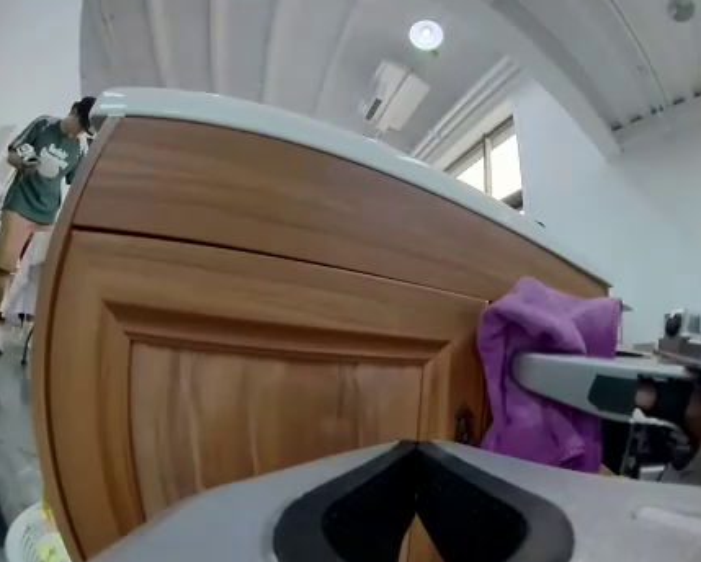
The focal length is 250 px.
Which is the more distant of point (522,173) and the cloth at (541,428)? Return JSON.
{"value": "point (522,173)"}
Report the point-to-point distance between the cloth at (541,428) and point (193,249). (Unit: centimetres) Return JSON.
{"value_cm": 22.4}
What's the camera depth reading for point (582,216)? (Unit: centimetres) Return JSON.
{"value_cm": 182.7}
Which would the camera see as farther away: point (322,126) or point (468,486)? Return JSON.
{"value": "point (322,126)"}
Which one is closer to the lens, point (445,373) or point (357,105), in this image? Return JSON.
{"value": "point (445,373)"}
Judging from the image, how far is point (357,105) from point (445,373)? (Unit: centimetres) Return JSON.
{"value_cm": 577.6}
In this picture, how far from the camera is point (193,249)? (Unit: centimetres) Return JSON.
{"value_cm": 12.5}
